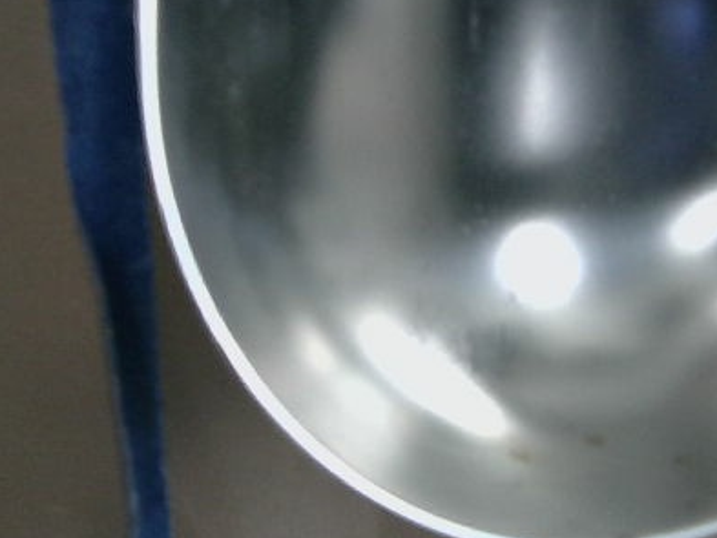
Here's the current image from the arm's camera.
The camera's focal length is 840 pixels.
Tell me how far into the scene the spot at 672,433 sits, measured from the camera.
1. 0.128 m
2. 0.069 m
1

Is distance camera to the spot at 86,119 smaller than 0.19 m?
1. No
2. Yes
2

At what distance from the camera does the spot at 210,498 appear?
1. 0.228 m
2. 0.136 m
2

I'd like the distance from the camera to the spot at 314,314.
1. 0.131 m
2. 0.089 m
1

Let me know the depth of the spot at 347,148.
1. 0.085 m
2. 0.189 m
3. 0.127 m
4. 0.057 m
3

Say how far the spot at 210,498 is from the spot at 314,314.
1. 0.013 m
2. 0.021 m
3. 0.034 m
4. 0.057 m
3

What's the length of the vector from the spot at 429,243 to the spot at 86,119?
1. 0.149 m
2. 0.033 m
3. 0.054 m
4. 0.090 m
3

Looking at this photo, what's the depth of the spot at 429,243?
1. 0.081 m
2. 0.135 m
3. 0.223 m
2

